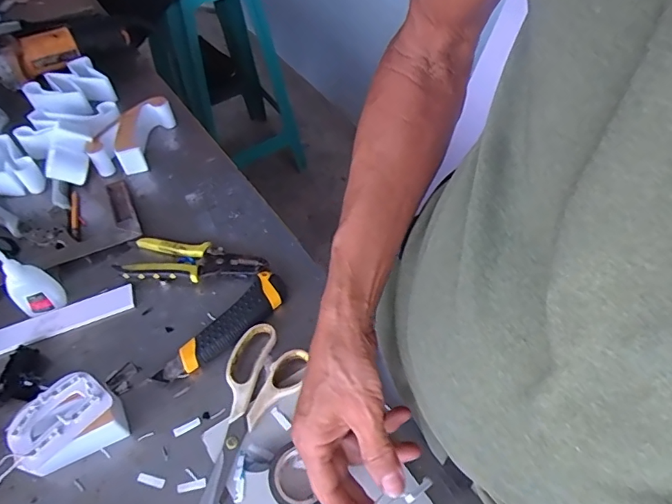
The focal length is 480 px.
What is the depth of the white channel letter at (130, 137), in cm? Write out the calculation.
Opposite edges: (98, 173), (172, 111)
True span across the line of sight ≈ 13.8 cm
Apparent span = √((172 - 98)² + (173 - 111)²) = 97 px
Depth = focal length · true span / apparent span = 480 · 13.8 / 97 = 68.3 cm
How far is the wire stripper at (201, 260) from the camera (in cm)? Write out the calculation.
Opposite edges: (113, 265), (258, 274)
True span across the line of sight ≈ 17.0 cm
Apparent span = √((258 - 113)² + (274 - 265)²) = 145 px
Depth = focal length · true span / apparent span = 480 · 17.0 / 145 = 56.3 cm
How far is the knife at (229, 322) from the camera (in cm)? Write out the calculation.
Opposite edges: (166, 382), (278, 276)
True span across the line of sight ≈ 16.4 cm
Apparent span = √((278 - 166)² + (382 - 276)²) = 154 px
Depth = focal length · true span / apparent span = 480 · 16.4 / 154 = 51.1 cm
